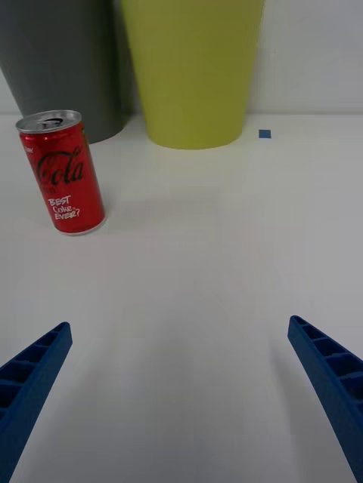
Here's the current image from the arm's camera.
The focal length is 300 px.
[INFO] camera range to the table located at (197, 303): 21.8 centimetres
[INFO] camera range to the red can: 24.2 centimetres
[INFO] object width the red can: 4.8 centimetres
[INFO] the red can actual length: 10.9 centimetres
